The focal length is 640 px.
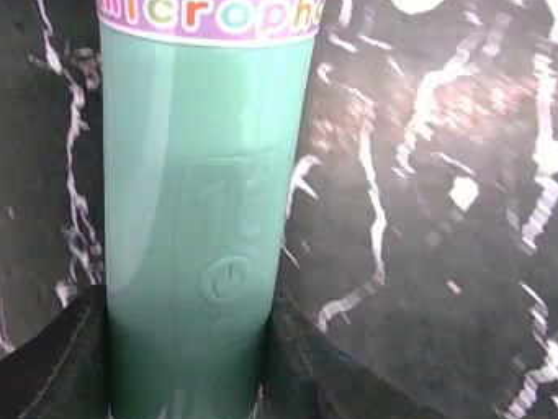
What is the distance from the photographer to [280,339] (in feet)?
0.364

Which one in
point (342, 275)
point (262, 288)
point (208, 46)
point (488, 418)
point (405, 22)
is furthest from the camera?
point (488, 418)

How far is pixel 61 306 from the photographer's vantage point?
159mm

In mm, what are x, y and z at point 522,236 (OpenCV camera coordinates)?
(58, 7, 163)

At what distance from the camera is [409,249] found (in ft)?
0.530

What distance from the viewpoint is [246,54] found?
0.091 metres

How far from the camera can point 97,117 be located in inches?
5.49

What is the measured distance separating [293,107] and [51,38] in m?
0.061

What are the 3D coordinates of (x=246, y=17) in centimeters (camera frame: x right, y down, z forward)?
(-0.5, -2.6, 8.8)

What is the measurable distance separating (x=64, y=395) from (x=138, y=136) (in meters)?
0.039

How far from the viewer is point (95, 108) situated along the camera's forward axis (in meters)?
0.139

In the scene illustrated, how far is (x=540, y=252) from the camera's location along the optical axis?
165 mm

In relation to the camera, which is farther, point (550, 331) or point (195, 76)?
point (550, 331)

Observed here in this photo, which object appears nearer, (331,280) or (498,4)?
(498,4)

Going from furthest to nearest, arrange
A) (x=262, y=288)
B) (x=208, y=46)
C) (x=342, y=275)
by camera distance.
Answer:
(x=342, y=275) > (x=262, y=288) > (x=208, y=46)

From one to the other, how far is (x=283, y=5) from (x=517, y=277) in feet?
0.353

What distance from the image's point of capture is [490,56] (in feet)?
0.469

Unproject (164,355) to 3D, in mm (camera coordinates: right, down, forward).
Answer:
(-21, 27, 115)

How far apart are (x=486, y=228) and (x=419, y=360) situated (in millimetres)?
41

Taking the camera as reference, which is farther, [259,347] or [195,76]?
[259,347]

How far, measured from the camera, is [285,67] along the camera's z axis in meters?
0.097

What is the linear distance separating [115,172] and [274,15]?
36mm

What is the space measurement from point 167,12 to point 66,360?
0.053m
